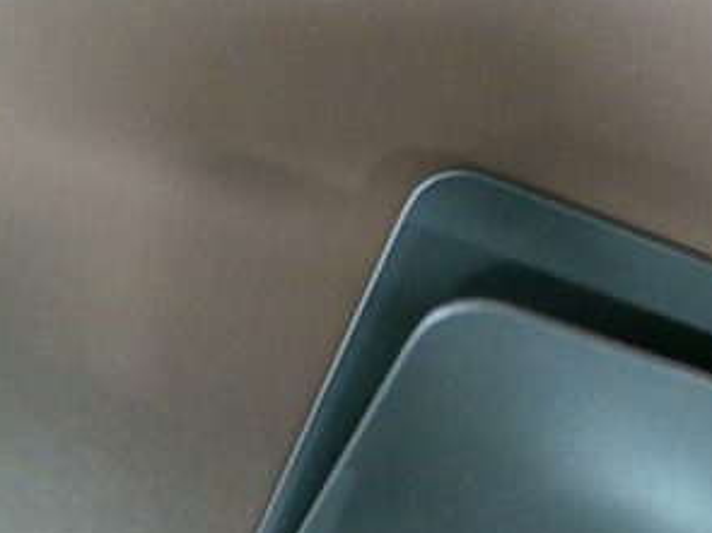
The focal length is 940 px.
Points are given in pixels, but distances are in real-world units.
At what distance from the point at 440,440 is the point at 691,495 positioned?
5.3 cm

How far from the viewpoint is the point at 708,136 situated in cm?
16.6

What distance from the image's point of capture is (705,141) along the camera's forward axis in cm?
16.7

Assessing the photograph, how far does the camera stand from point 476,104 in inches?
6.40

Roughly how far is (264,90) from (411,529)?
0.094 m

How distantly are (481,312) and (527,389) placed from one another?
1.9cm

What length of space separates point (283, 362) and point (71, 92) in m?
0.063

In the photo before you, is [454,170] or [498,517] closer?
[454,170]

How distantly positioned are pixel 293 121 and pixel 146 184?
0.028 m

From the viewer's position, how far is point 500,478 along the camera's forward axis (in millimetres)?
185

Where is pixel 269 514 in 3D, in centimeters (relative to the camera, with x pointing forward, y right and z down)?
(19.8, -1.8, 5.3)

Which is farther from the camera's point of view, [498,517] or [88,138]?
[498,517]

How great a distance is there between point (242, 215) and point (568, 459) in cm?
7.9

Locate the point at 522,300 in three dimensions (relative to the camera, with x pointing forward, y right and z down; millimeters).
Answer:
(178, 32, 7)

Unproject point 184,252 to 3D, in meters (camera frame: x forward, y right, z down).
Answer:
(0.174, -0.031, -0.002)

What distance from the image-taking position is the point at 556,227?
170 millimetres

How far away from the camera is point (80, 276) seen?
0.175m

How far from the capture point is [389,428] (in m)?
0.181

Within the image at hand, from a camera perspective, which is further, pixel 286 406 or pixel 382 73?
pixel 286 406

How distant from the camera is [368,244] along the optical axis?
174mm

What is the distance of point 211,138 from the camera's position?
164mm
